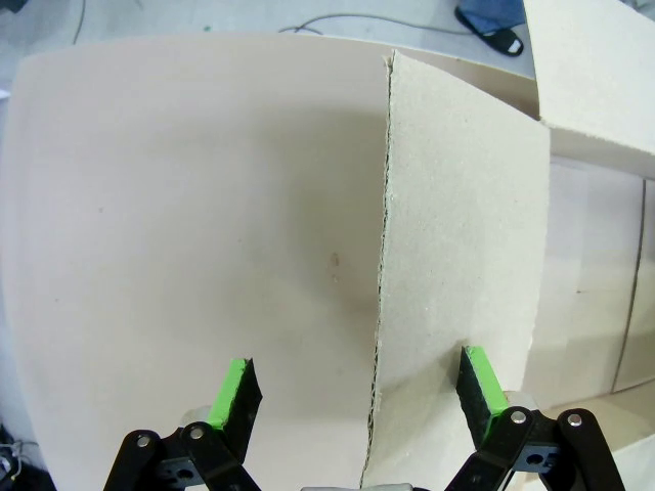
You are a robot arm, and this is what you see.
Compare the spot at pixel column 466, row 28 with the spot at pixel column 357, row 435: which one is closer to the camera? The spot at pixel column 357, row 435
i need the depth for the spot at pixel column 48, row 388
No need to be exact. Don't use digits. Eleven inches
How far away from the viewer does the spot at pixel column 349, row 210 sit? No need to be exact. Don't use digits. Eleven inches
